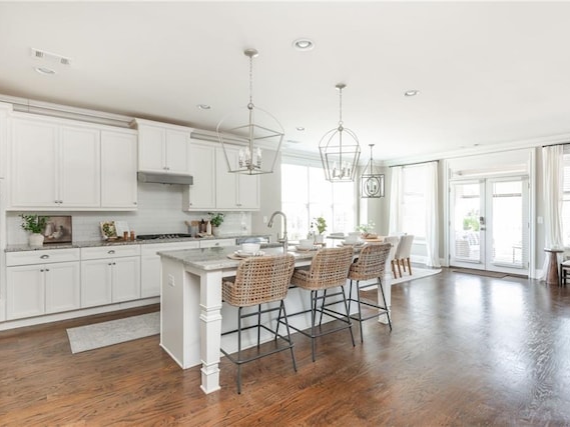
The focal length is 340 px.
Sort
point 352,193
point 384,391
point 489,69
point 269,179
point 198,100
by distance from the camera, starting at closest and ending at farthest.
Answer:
point 384,391 → point 489,69 → point 198,100 → point 269,179 → point 352,193

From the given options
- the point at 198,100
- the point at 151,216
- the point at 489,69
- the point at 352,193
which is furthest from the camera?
the point at 352,193

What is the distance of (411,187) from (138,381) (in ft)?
25.0

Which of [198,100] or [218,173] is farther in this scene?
[218,173]

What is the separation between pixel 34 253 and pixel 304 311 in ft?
10.1

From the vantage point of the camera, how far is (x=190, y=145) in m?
5.23

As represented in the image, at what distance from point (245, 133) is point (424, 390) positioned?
4.78 m

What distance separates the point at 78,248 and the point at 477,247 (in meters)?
7.49

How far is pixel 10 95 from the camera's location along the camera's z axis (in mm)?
4023

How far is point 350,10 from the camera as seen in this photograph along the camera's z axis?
7.68 ft

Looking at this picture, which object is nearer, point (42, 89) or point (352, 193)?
point (42, 89)

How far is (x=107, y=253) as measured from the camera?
168 inches

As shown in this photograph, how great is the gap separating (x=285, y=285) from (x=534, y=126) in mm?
5308

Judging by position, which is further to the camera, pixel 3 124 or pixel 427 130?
pixel 427 130

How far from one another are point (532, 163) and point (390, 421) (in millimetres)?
6402

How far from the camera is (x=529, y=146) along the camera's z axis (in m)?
6.50

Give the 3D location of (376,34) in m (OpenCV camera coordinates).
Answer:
(0.72, -1.42, 2.66)

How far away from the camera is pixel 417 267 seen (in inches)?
306

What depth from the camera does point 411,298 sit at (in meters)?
5.03

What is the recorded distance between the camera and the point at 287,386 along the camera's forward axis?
255 centimetres

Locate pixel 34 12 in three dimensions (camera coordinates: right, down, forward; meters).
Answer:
(-1.77, -1.42, 2.39)

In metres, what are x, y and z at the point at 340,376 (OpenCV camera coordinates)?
(0.44, 1.31, 2.70)

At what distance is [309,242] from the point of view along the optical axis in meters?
3.47
